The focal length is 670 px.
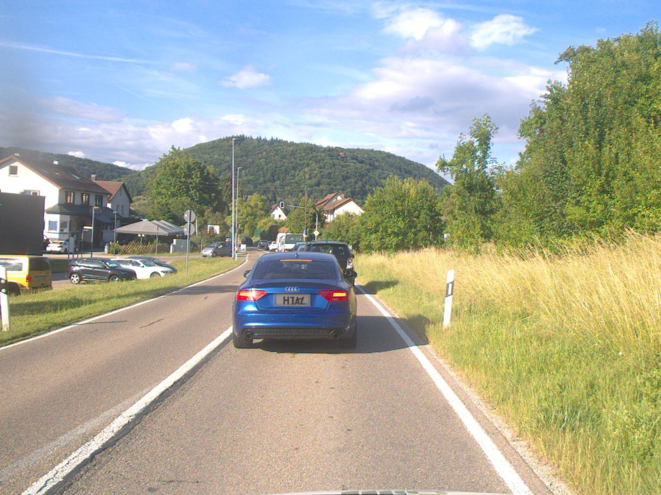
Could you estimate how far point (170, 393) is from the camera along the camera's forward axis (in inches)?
273

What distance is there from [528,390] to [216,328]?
22.9 feet

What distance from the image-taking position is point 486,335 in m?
9.19

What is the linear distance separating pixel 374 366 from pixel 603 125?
43.3 ft

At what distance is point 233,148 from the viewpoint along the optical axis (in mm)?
58515

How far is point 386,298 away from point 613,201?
635cm

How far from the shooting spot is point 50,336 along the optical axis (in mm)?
11294

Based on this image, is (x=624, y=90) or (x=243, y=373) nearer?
(x=243, y=373)

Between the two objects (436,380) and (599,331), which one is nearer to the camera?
(436,380)

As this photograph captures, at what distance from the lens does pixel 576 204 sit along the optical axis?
1696 cm

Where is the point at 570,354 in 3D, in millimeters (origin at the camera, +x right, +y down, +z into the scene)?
(2814, 1196, 7706)

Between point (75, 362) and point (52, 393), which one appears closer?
point (52, 393)

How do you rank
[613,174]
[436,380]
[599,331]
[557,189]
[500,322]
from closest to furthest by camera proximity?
[436,380]
[599,331]
[500,322]
[613,174]
[557,189]

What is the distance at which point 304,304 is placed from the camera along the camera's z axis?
30.0ft

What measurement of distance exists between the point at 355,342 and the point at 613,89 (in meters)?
13.1

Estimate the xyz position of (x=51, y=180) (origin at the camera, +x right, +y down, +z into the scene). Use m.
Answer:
(-32.09, -7.44, 78.25)

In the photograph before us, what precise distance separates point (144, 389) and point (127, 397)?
1.32 feet

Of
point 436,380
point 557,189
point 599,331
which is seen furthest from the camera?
point 557,189

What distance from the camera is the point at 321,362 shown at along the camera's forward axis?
8714 mm

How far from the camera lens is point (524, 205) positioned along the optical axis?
21.4 meters

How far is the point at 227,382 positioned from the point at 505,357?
10.7 ft

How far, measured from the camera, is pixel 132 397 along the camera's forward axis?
674 centimetres

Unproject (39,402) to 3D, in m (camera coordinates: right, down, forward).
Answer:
(-2.78, 1.42, 6.52)
